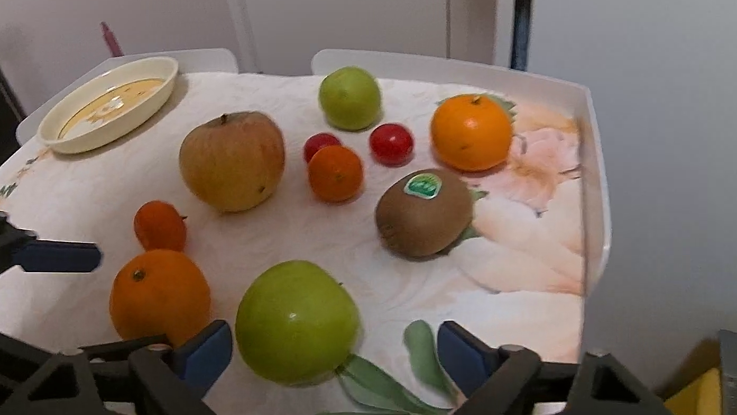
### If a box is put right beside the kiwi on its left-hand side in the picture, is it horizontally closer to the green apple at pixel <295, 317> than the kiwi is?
Yes

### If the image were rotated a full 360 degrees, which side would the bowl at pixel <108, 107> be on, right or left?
Left

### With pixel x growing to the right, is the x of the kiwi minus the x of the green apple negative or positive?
Positive

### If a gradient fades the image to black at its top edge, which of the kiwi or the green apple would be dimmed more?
The kiwi

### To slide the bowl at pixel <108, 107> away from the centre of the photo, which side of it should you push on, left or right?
Right

